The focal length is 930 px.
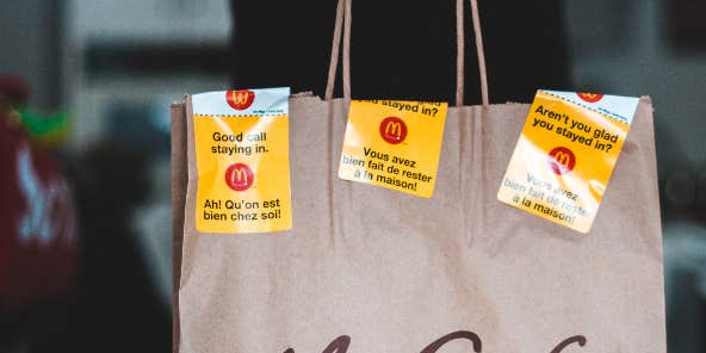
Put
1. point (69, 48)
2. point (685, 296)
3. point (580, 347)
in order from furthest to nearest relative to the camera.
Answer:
point (69, 48) → point (685, 296) → point (580, 347)

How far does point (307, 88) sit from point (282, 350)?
0.30 metres

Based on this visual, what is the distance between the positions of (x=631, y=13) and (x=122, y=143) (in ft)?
6.86

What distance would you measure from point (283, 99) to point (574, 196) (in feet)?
0.73

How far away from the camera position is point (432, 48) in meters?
0.90

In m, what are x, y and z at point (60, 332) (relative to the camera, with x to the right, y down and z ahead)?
(-0.49, 0.26, 1.60)

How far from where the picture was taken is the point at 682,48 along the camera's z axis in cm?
364

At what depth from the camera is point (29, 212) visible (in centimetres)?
127

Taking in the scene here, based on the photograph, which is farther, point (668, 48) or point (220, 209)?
point (668, 48)

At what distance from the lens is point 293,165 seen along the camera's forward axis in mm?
679

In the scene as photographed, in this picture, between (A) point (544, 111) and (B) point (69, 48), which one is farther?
(B) point (69, 48)

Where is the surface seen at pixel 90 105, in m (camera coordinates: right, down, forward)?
(-1.00, -0.27, 3.63)

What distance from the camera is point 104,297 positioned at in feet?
6.76

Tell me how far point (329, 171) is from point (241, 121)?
73mm

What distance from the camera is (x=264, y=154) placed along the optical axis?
2.22 ft

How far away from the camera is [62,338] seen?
1.61 m

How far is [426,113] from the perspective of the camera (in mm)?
675

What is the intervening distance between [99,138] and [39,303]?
2.12m

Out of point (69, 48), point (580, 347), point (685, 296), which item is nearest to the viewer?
point (580, 347)

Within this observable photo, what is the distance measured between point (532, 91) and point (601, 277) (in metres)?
0.35

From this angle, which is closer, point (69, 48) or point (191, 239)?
point (191, 239)

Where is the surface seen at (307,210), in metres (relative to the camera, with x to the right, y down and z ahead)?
(-0.03, 0.02, 0.67)

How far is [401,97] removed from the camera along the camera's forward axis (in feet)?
2.91
